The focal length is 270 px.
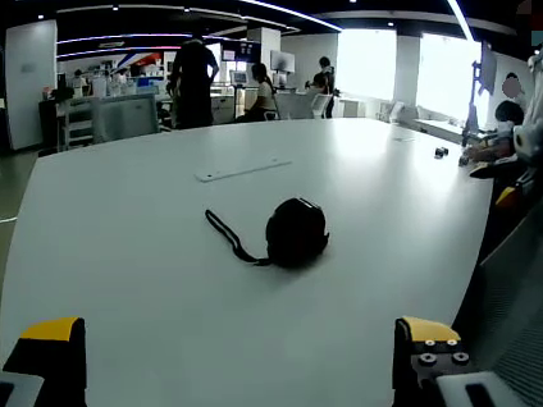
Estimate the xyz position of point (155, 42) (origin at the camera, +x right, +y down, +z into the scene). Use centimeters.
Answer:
(-289.0, -413.0, 557.3)

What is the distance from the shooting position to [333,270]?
0.37 meters

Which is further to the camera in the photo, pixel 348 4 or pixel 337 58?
pixel 337 58

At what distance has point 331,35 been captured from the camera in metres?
5.99

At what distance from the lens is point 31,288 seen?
0.815ft

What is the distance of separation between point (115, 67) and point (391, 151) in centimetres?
662.4

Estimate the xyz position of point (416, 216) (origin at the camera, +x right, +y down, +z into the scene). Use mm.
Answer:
(329, 31, 548)

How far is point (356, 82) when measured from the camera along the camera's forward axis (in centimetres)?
596.1

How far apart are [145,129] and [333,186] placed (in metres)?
1.40

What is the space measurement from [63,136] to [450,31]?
22.714 ft

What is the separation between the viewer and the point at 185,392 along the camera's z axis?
0.19m

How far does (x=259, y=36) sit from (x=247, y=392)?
311.41 inches

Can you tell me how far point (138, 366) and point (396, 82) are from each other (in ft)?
21.22

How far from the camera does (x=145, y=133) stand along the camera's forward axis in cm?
158.4

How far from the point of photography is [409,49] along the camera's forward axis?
15.393 ft

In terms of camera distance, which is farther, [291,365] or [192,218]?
[192,218]

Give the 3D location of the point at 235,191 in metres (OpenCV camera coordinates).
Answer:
(-0.081, -0.027, 0.594)

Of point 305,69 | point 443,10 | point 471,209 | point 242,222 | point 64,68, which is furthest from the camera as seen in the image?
point 305,69

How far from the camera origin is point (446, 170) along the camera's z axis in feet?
3.11

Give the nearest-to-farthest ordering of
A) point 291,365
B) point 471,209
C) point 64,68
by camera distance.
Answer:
point 291,365 → point 471,209 → point 64,68

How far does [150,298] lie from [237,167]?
50.1 centimetres

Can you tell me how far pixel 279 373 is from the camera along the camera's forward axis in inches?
8.81

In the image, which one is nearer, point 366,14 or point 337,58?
point 366,14
